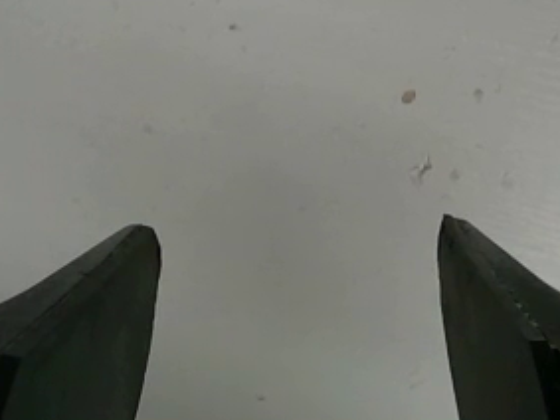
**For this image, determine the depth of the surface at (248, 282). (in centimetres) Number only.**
32.5

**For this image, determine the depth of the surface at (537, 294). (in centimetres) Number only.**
10.2

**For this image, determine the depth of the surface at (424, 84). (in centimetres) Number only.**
27.2

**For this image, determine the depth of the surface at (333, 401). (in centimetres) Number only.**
33.2

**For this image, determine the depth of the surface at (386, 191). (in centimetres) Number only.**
29.1

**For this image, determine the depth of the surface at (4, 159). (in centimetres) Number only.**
34.6

